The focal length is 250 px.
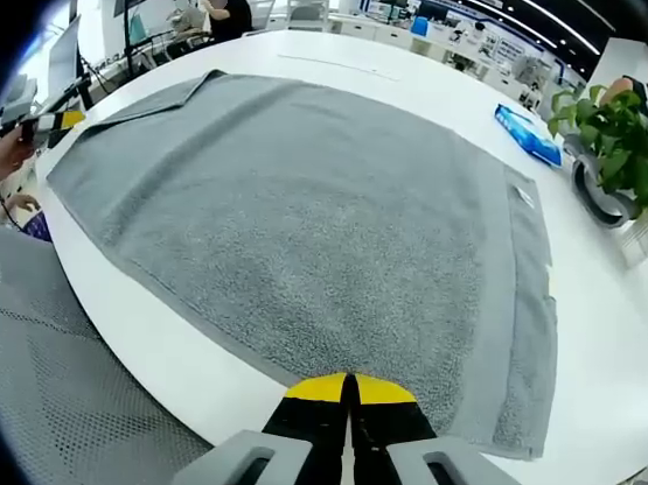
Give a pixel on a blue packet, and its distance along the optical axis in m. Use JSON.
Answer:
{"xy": [528, 139], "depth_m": 0.314}

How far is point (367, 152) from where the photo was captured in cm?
22.2

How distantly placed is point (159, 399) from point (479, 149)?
413 mm

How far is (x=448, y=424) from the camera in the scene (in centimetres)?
9.4

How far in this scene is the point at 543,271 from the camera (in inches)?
6.45

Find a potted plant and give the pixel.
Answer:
[620,136]

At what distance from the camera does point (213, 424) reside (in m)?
0.09

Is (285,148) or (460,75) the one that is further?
(460,75)

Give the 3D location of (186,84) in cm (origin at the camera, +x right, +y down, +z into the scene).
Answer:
(-26.5, -30.2, 34.2)

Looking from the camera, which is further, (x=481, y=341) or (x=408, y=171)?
(x=408, y=171)

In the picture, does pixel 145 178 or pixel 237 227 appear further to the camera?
pixel 145 178

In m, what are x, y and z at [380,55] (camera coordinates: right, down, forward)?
(0.151, -0.566, 0.567)

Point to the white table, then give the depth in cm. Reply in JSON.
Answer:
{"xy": [346, 61], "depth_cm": 45.7}

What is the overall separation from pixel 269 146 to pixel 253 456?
0.23 m

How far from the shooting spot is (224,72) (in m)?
0.36

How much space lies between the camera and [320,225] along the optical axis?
0.17m

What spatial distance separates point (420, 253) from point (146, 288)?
0.19 meters

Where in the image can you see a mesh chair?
[65, 416]

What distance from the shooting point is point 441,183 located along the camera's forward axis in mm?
210

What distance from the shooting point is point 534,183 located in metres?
0.26

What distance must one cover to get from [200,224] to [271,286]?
7.2 cm

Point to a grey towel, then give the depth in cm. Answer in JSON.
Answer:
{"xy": [334, 206], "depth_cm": 17.5}
